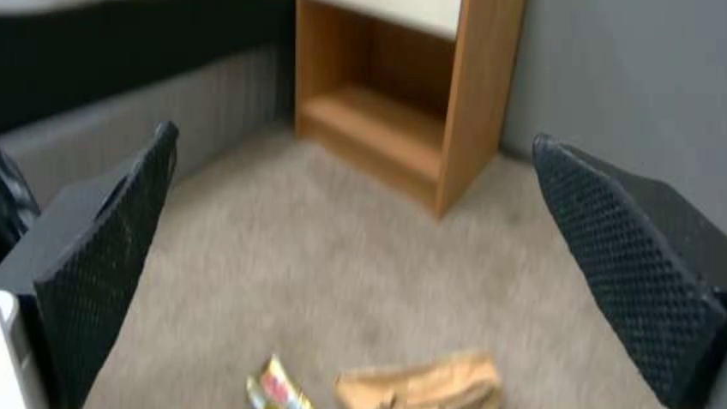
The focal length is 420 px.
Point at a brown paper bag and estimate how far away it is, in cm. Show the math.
Pixel: (460, 385)
Edge pixels: (335, 385), (501, 385)
Apparent size = 501 - 335 = 166 px
Actual size: about 19.2 cm
Distance = focal length * actual size / apparent size = 420 * 19.2 / 166 = 48.6 cm
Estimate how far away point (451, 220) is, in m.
0.800
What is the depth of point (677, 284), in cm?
7.2
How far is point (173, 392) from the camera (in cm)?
51.8
